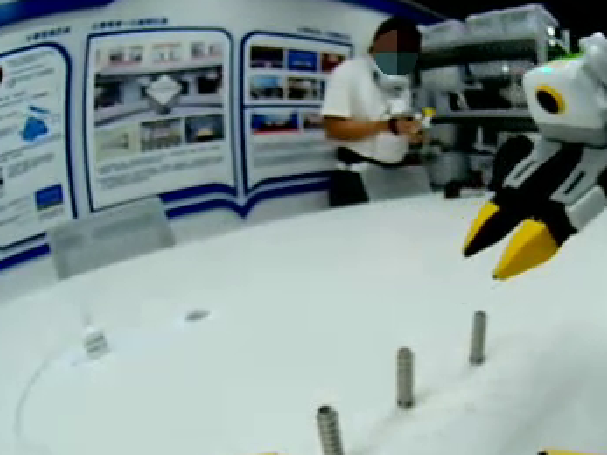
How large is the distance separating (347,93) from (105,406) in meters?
1.56

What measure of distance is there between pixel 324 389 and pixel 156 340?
0.914 ft

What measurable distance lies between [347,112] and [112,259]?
1.12 metres

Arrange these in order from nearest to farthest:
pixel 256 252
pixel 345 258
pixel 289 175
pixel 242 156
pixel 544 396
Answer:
1. pixel 544 396
2. pixel 345 258
3. pixel 256 252
4. pixel 242 156
5. pixel 289 175

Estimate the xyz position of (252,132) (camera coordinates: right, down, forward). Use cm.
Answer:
(-36.0, -63.6, 243.4)

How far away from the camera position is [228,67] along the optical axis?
2241 mm

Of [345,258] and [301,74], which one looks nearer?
[345,258]

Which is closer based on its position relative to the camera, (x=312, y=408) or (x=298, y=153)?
(x=312, y=408)

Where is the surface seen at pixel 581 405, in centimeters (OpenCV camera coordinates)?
(24.4, 15.8, 23.5)

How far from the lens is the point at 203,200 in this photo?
91.08 inches

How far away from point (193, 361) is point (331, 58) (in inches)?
105.75

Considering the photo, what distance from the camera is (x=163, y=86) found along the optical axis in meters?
2.04

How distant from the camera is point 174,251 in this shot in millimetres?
1037

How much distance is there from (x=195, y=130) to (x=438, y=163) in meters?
1.65

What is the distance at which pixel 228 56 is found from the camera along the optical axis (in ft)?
7.31

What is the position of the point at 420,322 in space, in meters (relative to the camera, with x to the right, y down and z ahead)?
(0.150, 0.123, 0.450)

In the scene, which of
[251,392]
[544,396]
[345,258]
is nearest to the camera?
[544,396]

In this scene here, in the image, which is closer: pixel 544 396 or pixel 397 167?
pixel 544 396

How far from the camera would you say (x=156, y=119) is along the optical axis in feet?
6.72

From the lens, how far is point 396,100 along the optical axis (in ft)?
5.44

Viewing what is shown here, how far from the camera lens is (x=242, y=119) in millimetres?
2375

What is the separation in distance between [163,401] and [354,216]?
0.98m

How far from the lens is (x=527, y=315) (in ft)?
1.39
